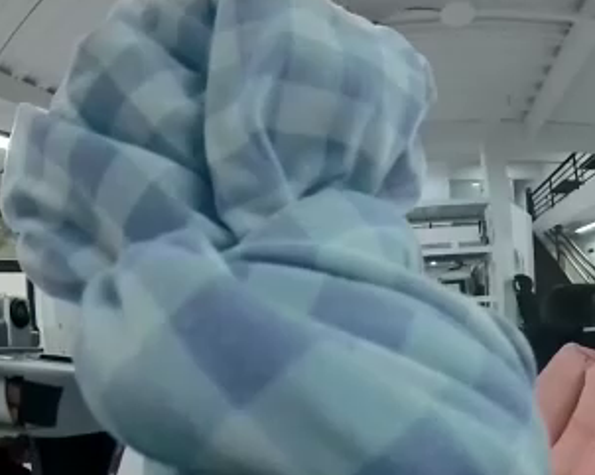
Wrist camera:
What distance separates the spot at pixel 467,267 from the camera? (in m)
Around 2.648 m.
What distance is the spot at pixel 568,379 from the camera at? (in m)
Depth: 0.561 m.
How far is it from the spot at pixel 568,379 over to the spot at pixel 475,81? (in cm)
267.1 cm or so.
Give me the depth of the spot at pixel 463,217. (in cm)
Maybe 280.2 cm.
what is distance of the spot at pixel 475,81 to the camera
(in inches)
91.8 in, roughly.
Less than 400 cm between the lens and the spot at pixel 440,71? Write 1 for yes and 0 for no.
1
